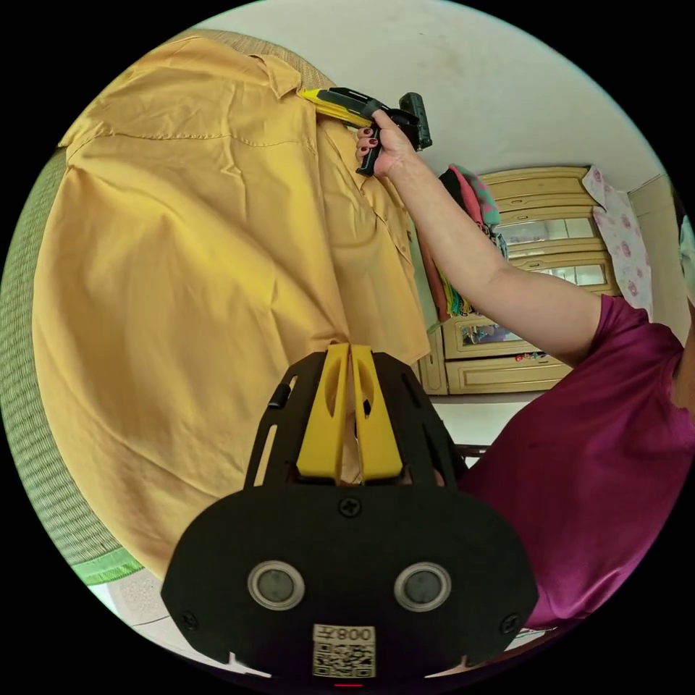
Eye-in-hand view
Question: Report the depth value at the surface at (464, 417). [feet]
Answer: 6.4

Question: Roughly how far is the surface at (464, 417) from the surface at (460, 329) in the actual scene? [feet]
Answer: 3.1

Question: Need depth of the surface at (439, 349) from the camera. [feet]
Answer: 6.5

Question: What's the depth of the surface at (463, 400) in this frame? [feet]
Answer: 6.3

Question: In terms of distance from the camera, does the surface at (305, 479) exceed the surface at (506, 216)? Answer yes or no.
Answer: no

